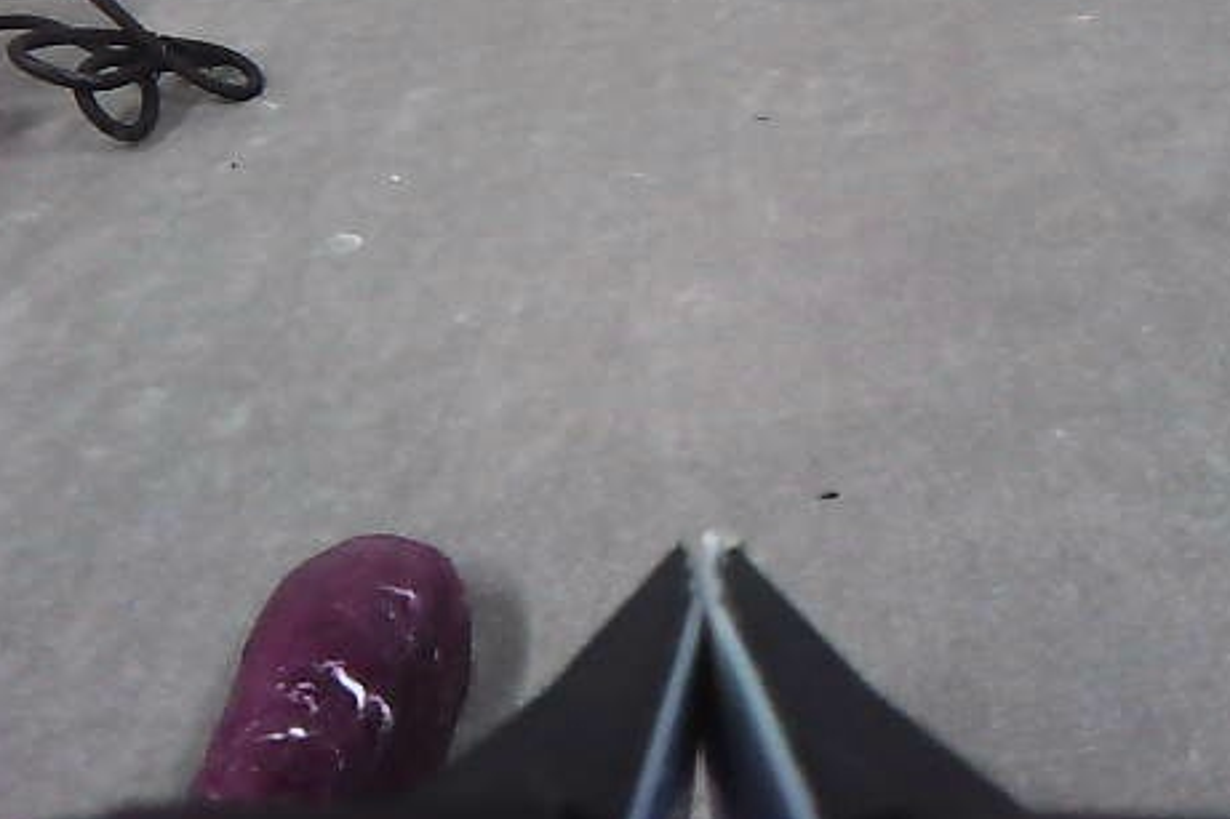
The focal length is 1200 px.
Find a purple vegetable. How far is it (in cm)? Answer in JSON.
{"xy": [353, 676], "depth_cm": 22.2}
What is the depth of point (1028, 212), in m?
0.431
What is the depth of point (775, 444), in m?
0.333
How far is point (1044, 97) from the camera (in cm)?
51.3
